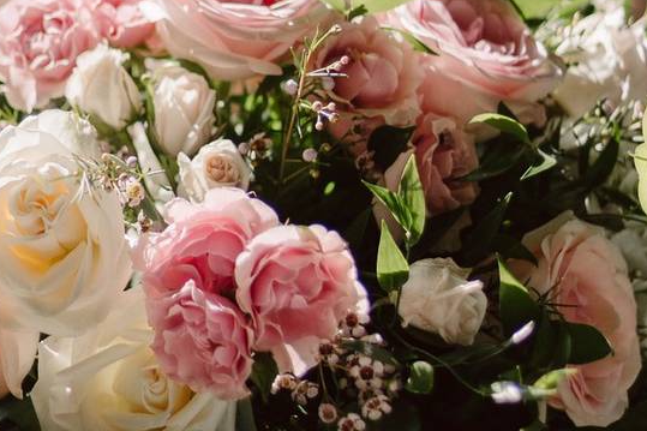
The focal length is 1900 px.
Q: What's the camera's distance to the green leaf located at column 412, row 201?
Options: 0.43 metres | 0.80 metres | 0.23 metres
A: 0.80 metres
